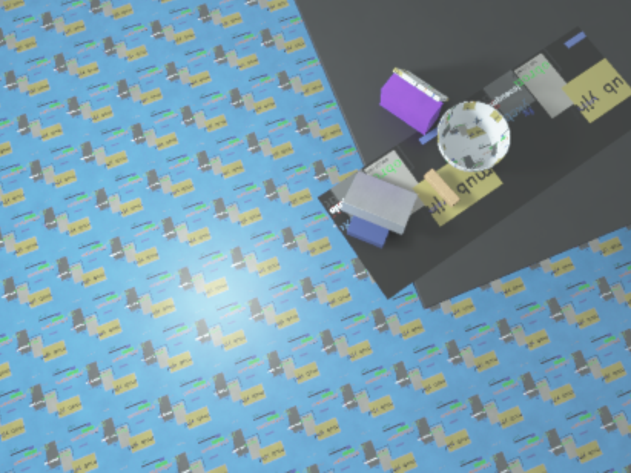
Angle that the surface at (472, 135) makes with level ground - 0 degrees
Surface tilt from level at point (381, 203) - 28 degrees
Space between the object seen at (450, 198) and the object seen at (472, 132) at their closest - 29 millimetres
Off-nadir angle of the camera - 11 degrees
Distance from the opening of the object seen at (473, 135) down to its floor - 63 millimetres
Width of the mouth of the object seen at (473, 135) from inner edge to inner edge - 131 millimetres
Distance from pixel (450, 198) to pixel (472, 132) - 147 millimetres
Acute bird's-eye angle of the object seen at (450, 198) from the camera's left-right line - 51 degrees
